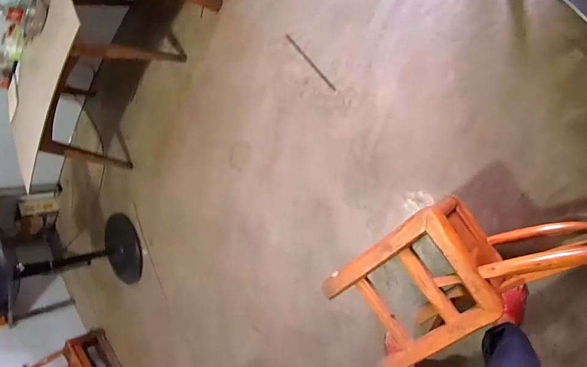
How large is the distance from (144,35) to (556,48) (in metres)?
1.890

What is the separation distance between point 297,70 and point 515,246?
919mm

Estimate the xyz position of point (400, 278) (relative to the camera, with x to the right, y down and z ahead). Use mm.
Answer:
(343, 315, 1165)

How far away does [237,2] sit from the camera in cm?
142.5

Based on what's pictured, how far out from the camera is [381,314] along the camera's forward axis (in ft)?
2.567

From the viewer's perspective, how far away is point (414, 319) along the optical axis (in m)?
1.065

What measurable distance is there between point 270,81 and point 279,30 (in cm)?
19.8

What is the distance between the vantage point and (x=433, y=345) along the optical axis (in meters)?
0.709

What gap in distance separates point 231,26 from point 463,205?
3.734 ft

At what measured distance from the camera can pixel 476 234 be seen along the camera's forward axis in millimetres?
912

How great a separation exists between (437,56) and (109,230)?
1.916 m

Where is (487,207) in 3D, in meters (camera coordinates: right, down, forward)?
(0.561, 0.074, 0.982)

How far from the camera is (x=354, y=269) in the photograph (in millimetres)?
793

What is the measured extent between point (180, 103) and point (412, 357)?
53.26 inches

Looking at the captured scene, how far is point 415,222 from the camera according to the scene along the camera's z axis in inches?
28.13

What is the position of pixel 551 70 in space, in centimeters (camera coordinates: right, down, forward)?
(71.2, -32.4, 83.3)

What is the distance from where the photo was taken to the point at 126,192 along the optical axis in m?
1.874

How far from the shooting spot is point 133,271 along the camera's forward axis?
6.172ft
